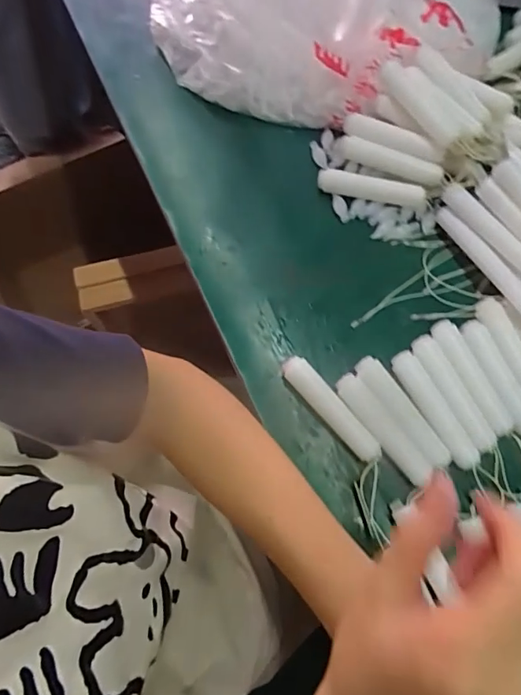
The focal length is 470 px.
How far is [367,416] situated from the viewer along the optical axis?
0.34 m

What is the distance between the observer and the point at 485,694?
0.14 meters

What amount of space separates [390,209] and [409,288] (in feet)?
0.24

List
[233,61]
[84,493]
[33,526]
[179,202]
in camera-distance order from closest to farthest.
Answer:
1. [33,526]
2. [84,493]
3. [233,61]
4. [179,202]

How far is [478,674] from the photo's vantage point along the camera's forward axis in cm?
14.7

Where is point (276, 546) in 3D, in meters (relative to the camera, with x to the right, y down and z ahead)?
(0.010, 0.122, 0.291)

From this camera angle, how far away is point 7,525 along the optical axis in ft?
0.72

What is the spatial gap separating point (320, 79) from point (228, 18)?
117mm

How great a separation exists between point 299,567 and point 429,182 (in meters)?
0.32

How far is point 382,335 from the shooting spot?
1.225ft

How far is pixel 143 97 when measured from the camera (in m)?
0.50

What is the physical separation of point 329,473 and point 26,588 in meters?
0.19

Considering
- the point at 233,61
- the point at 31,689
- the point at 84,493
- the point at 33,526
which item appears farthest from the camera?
the point at 233,61

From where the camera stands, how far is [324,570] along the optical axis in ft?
0.90

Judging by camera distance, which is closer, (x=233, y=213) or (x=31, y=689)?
(x=31, y=689)

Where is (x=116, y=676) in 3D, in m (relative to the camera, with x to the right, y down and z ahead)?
(-0.083, 0.190, 0.273)

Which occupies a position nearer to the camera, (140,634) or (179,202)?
(140,634)

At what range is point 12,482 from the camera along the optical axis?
22.9 cm

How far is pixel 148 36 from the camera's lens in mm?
508

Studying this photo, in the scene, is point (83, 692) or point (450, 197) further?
point (450, 197)

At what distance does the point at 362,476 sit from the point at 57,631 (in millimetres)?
200

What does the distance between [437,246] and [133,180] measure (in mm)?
832

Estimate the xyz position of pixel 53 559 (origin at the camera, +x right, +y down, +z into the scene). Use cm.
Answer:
(-10.7, 11.0, 24.5)
